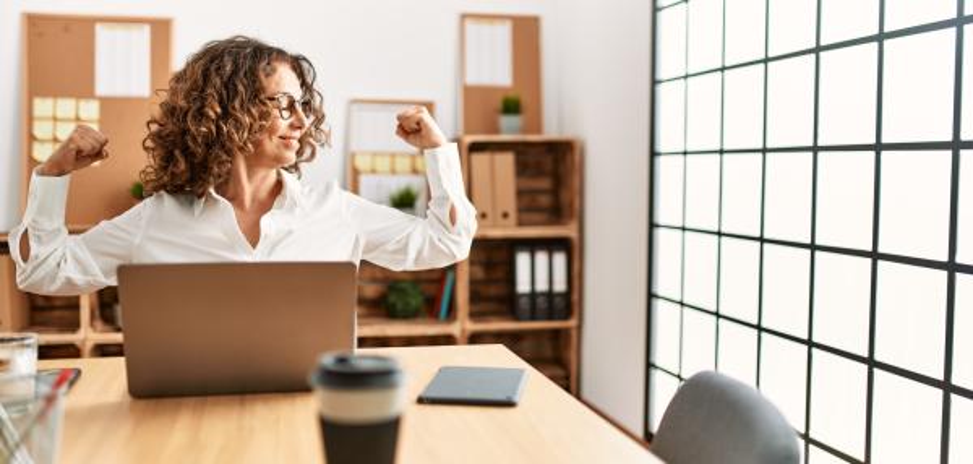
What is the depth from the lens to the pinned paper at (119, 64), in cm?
426.2
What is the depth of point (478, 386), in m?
1.678
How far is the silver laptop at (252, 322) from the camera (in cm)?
150.1
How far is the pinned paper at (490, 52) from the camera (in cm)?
463.7
